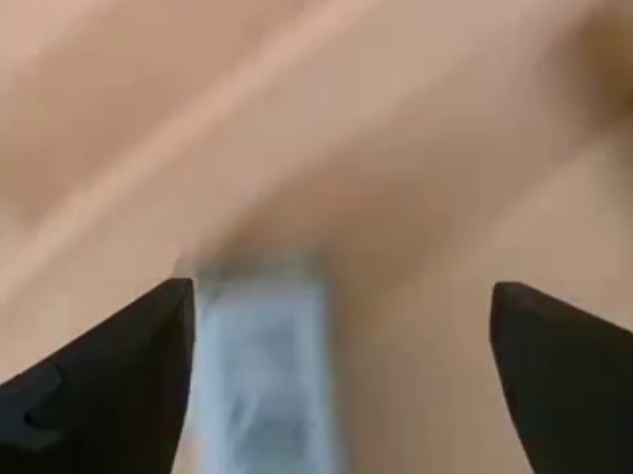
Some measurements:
Work out how far point (233, 155) is from the camera's viewpoint. No need to be exact.
22 cm

Find the distance between point (497, 391) and the camera. No need to be exact.
23 cm

Less than 51 cm between the lens and point (553, 49)? (yes/no)
Yes

How far do you reckon point (575, 341) is from point (115, 19)? No need to be exact.
19 cm

what is distance of point (115, 19) to the camera
No need to be exact.
22 cm

